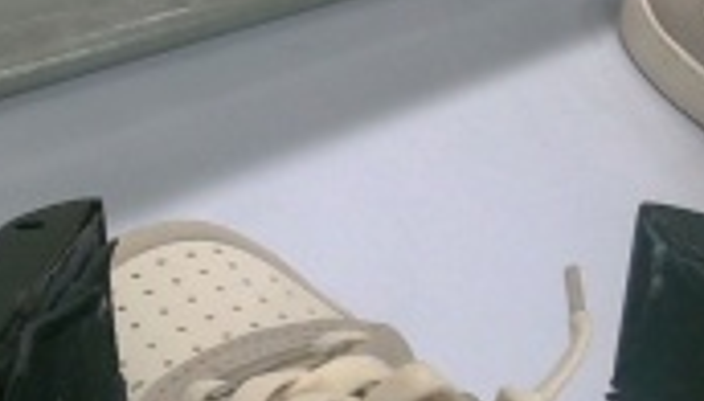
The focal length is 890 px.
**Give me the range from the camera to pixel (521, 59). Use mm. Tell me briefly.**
Pixel (521, 59) has a depth from the camera of 342 millimetres.

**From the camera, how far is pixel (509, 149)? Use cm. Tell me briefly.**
The depth of pixel (509, 149) is 29.9 centimetres.

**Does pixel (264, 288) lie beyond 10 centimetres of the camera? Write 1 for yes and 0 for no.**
1

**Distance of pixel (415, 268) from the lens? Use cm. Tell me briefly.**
Pixel (415, 268) sits 24.6 centimetres from the camera.

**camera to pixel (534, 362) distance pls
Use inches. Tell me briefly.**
The distance from the camera to pixel (534, 362) is 9.2 inches.

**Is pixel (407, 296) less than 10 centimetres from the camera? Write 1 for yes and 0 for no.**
0

